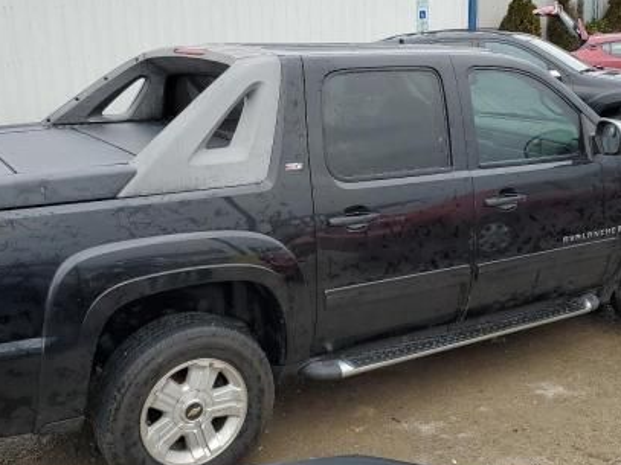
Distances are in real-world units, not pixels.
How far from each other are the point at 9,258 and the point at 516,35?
9098mm

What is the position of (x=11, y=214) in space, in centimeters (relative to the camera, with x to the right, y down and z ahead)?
(-105, -6, 264)

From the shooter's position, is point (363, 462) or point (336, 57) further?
point (336, 57)

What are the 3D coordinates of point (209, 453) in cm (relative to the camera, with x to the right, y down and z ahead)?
(-42, 93, 317)

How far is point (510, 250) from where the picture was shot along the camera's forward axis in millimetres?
3836

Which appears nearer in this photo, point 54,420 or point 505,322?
point 54,420

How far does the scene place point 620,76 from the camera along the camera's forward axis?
10229 mm

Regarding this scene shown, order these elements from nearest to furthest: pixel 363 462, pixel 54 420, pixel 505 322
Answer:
1. pixel 363 462
2. pixel 54 420
3. pixel 505 322

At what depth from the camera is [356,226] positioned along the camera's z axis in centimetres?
333

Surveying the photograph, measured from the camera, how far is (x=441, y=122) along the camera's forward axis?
366 cm

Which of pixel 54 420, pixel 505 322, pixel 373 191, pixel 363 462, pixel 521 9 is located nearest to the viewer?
pixel 363 462

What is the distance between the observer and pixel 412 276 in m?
3.54

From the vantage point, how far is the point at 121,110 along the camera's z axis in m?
5.08

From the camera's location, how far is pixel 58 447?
11.7ft

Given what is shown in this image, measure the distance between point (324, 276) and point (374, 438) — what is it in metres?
0.91

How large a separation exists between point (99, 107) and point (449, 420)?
8.59ft

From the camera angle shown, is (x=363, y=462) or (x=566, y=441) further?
(x=566, y=441)

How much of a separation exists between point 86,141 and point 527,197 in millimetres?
2214

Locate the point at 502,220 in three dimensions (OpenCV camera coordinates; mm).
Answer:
(947, -60, 3771)

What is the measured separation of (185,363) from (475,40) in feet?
26.8

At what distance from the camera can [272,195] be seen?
313cm

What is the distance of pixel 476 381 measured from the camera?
419 centimetres

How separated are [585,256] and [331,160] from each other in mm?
1680
